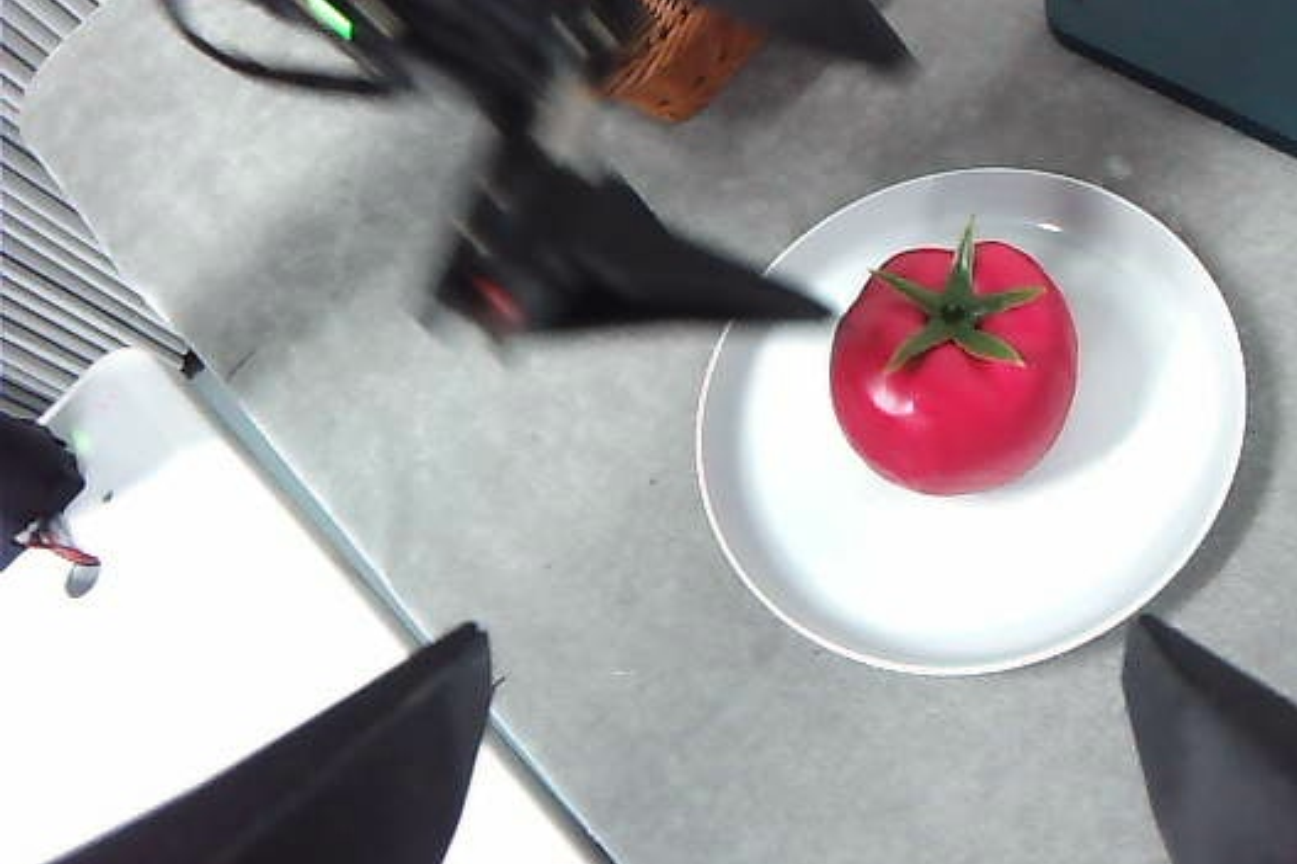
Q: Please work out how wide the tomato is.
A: approximately 7.5 cm
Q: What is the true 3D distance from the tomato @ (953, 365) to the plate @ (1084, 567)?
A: approximately 8.0 cm
